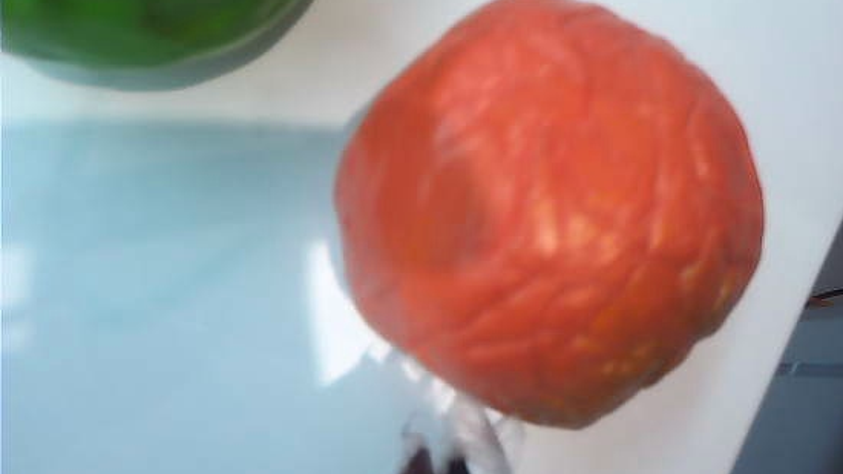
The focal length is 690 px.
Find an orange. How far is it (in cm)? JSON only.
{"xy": [549, 200], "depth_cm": 9.2}
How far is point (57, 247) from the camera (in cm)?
13.8
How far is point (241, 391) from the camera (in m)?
0.144
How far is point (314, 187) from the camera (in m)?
0.152
